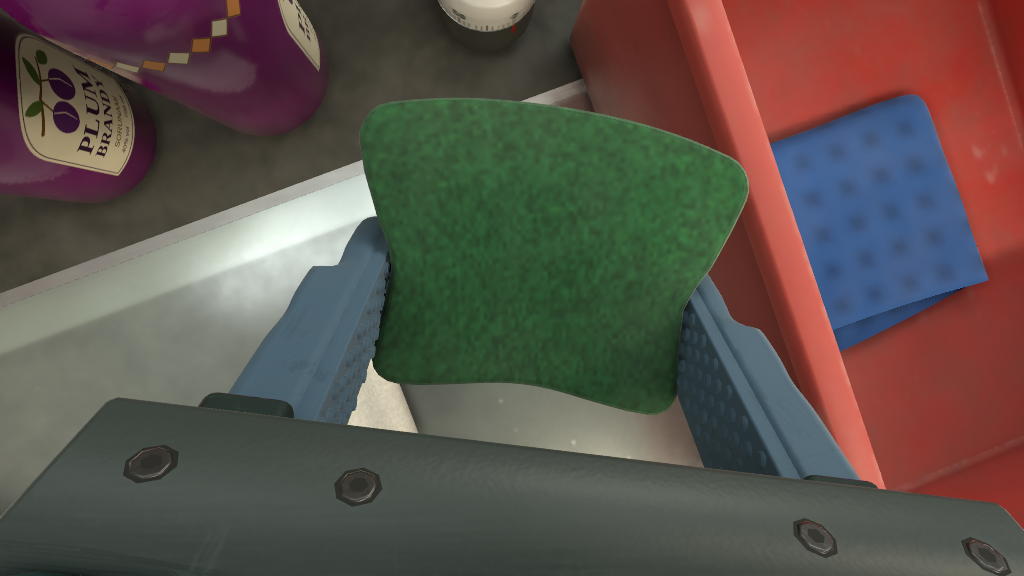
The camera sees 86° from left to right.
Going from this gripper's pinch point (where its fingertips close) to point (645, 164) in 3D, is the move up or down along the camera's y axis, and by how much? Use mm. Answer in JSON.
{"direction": "up", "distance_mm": 24}

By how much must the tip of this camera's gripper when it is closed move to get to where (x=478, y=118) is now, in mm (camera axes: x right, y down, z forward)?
(-13, -34, -27)

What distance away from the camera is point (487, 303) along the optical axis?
12.9cm

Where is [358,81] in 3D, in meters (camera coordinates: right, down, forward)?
(-0.097, -0.130, 0.349)

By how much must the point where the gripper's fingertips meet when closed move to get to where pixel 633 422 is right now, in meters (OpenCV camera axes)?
(0.077, 0.095, 0.221)

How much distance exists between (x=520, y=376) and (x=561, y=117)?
61 millimetres

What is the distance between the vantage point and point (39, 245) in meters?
0.341

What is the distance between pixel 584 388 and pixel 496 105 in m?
0.069

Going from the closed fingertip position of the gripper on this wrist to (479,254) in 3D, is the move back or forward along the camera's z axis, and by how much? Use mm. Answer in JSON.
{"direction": "back", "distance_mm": 25}

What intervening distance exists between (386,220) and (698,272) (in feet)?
0.242

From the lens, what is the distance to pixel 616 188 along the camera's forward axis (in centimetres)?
12.9

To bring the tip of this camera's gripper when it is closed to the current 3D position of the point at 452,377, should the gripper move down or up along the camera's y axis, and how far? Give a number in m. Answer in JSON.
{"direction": "down", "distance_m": 0.025}

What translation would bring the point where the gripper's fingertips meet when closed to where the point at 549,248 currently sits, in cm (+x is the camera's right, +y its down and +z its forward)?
(0.3, -0.5, -2.3)

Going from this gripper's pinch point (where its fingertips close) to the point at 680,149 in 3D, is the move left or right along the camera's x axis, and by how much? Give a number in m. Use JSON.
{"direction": "right", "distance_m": 0.034}

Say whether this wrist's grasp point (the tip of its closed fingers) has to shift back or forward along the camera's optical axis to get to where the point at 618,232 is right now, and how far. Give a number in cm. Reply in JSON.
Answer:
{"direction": "back", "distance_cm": 2.3}

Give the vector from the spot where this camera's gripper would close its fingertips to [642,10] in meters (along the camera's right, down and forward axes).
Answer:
(0.050, -0.114, 0.083)

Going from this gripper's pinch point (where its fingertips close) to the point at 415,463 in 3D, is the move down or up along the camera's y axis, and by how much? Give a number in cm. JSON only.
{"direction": "down", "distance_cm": 2.4}

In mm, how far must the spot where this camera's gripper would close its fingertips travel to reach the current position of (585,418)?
242

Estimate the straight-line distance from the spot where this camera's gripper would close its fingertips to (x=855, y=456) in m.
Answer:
0.137

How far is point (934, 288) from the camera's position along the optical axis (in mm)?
365
